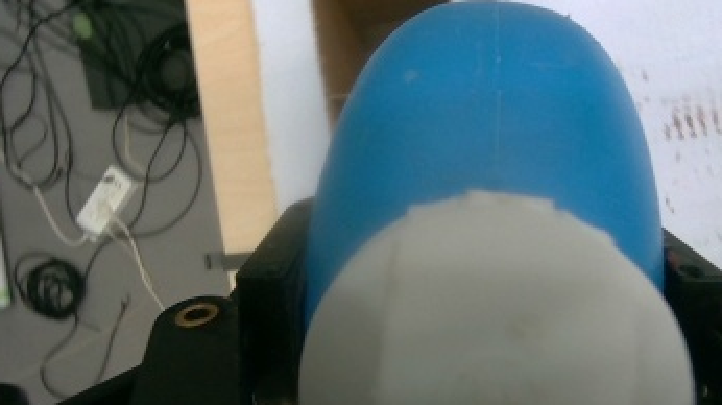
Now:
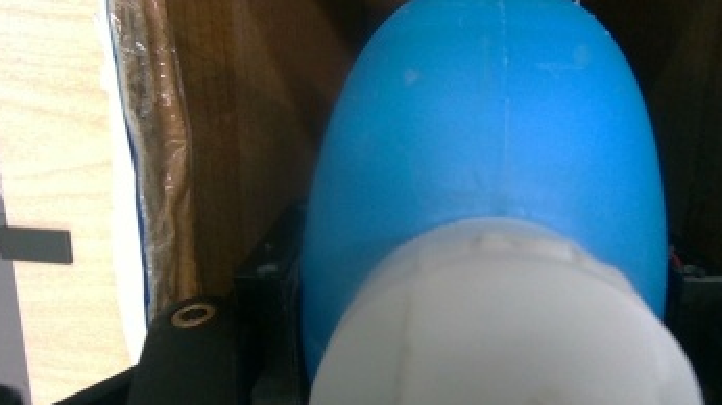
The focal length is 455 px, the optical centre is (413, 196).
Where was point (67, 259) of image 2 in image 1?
hidden
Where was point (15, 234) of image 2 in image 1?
[229, 257]
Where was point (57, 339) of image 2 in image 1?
hidden
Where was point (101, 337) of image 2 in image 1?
hidden
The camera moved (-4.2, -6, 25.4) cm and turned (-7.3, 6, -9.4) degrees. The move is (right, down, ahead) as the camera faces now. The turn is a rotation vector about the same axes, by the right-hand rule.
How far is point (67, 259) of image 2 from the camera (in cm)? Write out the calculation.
Same point in image 1: hidden, so can't triangulate
Depth ≈ 27.3 cm
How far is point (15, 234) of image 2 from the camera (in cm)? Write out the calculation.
Same point in image 1: (229, 257)
Lens distortion: small
With the camera's turn undone = (229, 257) rotated by (7.3, -6, 9.4) degrees = (169, 164)
Shift in x = 169 − 15 = 154 px
Pixels from centre = 169 − 413 = -244 px
Depth = (focal length × move right − pixels from centre × move ahead) / shift = (455 × (-4.2) − (-244) × 25.4) / 154 = (-1911 − (-6197.6)) / 154 = 4286.6 / 154 = 27.8 cm
